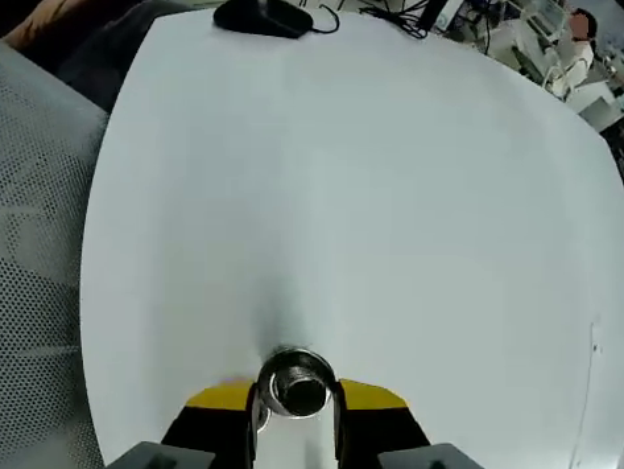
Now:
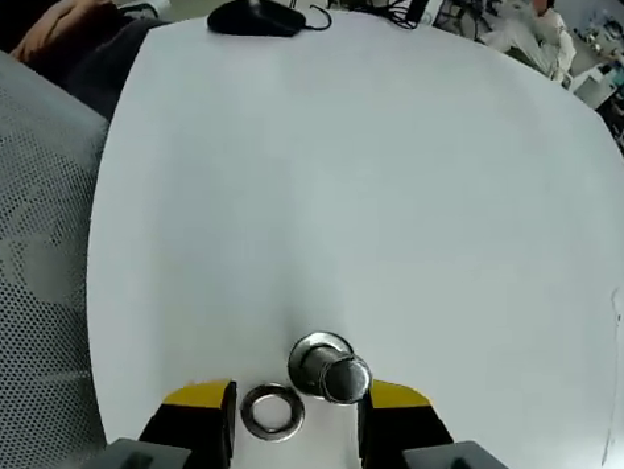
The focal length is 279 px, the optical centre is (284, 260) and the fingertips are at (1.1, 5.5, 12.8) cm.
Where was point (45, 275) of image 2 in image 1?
[37, 248]
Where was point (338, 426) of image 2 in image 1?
[302, 424]
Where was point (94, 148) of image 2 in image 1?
[92, 140]
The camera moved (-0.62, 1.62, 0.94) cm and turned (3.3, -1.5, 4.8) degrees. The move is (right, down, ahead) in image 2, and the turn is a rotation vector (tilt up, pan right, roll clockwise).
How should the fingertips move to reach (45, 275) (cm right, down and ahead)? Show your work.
Match in image 1: (37, 248)
Lens distortion: too large to triangulate
Depth by eye ≈ 14.2 cm
Right of the camera ≈ -16.7 cm
Down from the camera ≈ 1.0 cm
From the fingertips = (right, down, depth) - fingertips = (-16.7, 1.0, 14.2) - (1.1, 5.5, 12.8) = (-17.8, -4.5, 1.4) cm
Between the fingers? no
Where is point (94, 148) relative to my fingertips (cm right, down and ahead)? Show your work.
Match in image 1: (92, 140)
Lens distortion: large, but it mostly cancels out here
With the camera's turn undone = (92, 140) rotated by (-3.3, 1.5, -4.8) degrees = (98, 176)
Disparity in y = 176 - 148 = 28 px
Pixels from centre = 176 - 260 = -84 px
Depth = (focal length · move down - pixels from centre · move ahead) / disparity = (279 · 1.62 - (-84) · 0.94) / 28 = (451.98 - (-78.96)) / 28 = 530.94 / 28 = 19.0 cm
Right of the camera ≈ -16.8 cm
Down from the camera ≈ -9.9 cm
From the fingertips = (right, down, depth) - fingertips = (-16.8, -9.9, 19.0) - (1.1, 5.5, 12.8) = (-17.9, -15.4, 6.2) cm
Between the fingers? no
